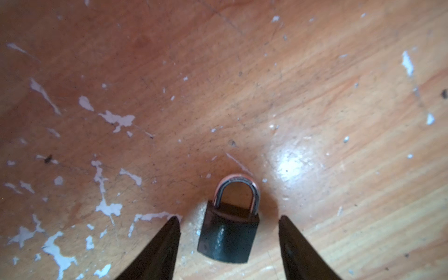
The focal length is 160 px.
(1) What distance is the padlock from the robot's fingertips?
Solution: 7 mm
